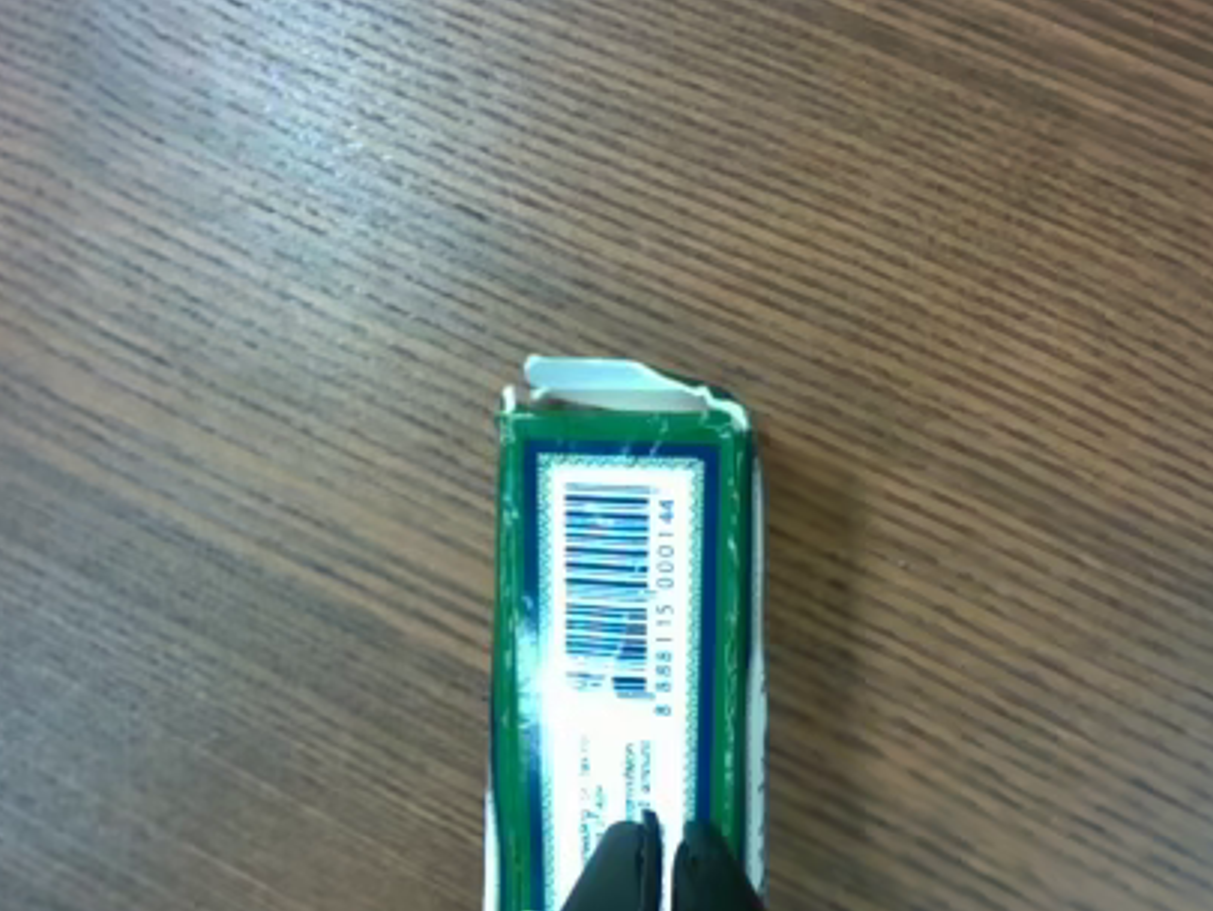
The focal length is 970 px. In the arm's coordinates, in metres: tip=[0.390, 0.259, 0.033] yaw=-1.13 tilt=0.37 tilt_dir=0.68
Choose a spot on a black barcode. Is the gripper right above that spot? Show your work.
Black barcode: pixel (603, 501)
Going straight down, the gripper lands at: (673, 818)
Gap right in the image ≈ -0.008 m
Gap up in the image ≈ 0.036 m
Image right, in the arm's axes = (cos(yaw), sin(yaw)) = (cos(-1.13), sin(-1.13)) = (0.427, -0.904)
Image up, in the arm's axes = (-sin(yaw), cos(yaw)) = (0.904, 0.427)
Move = gap right × image right + gap up × image up = -0.008 × (0.427, -0.904) + 0.036 × (0.904, 0.427) = (0.029, 0.023) m
Goal = tip + move = (0.390, 0.259) + (0.029, 0.023) = (0.419, 0.282) m
Distance to move = √(0.029² + 0.023²) = 0.037 m
Lined up (within 0.02 m)? 0.037 ≥ 0.02, so no
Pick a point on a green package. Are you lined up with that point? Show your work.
Green package: pixel (630, 672)
Going straight down, the gripper lands at: (673, 818)
Gap right in the image ≈ -0.005 m
Gap up in the image ≈ 0.017 m
Image right, in the arm's axes = (cos(yaw), sin(yaw)) = (cos(-1.13), sin(-1.13)) = (0.427, -0.904)
Image up, in the arm's axes = (-sin(yaw), cos(yaw)) = (0.904, 0.427)
Move = gap right × image right + gap up × image up = -0.005 × (0.427, -0.904) + 0.017 × (0.904, 0.427) = (0.013, 0.012) m
Goal = tip + move = (0.390, 0.259) + (0.013, 0.012) = (0.403, 0.271) m
Distance to move = √(0.013² + 0.012²) = 0.018 m
Lined up (within 0.02 m)? 0.018 < 0.02, so yes
